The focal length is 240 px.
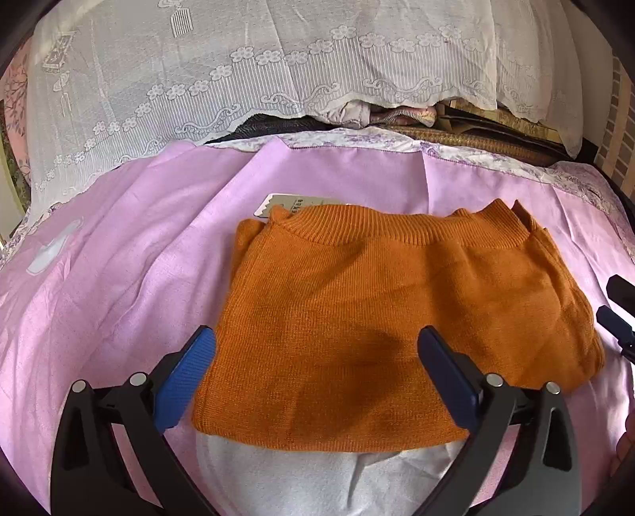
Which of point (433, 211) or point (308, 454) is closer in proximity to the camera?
point (308, 454)

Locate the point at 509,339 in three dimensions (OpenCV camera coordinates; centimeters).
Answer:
(11.5, 4.7, 10.5)

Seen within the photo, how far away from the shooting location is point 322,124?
48.7 centimetres

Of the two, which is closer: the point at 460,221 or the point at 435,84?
the point at 460,221

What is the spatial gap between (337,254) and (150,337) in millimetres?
157

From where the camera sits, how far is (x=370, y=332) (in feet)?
0.431

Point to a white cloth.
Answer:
(337, 476)

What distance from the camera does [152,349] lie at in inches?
5.39

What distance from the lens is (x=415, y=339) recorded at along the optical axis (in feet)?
0.407

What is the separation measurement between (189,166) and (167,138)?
24.7cm

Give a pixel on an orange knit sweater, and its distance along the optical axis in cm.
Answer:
(377, 313), 14.0 cm

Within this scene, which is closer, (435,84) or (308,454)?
(308,454)

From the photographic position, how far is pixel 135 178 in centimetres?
33.6

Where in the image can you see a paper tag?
(278,200)

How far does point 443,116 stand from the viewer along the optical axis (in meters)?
0.443

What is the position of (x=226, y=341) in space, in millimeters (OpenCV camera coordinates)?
(-51, 46, 127)

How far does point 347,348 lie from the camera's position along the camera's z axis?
0.126m

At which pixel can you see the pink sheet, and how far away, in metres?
(118, 246), 0.212 metres

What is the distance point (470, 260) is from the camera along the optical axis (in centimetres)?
16.4

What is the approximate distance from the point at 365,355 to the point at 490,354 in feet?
0.236

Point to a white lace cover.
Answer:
(237, 71)

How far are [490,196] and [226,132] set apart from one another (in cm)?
54.6
